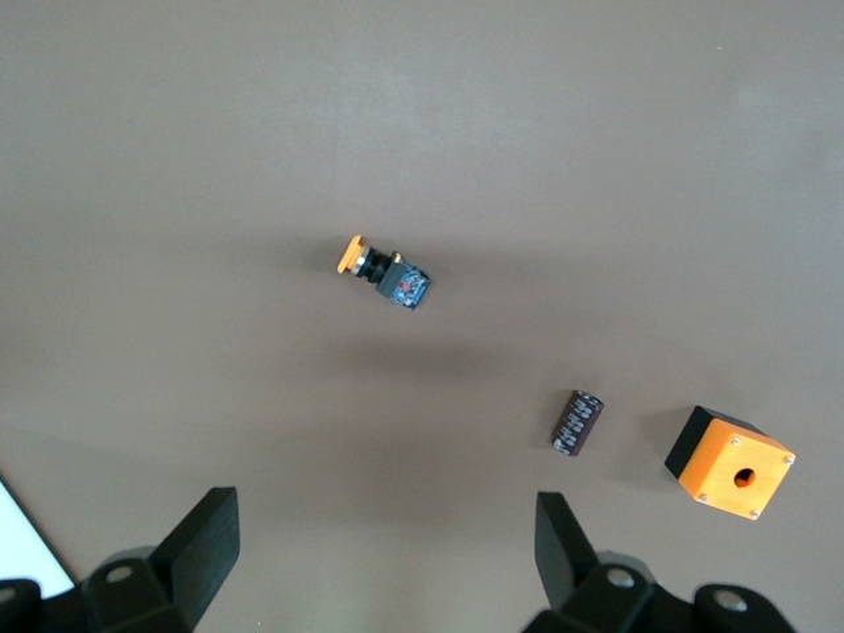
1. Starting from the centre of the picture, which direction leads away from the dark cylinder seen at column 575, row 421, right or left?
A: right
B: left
B
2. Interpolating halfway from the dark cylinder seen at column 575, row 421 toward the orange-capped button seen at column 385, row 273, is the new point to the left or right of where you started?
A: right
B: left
B
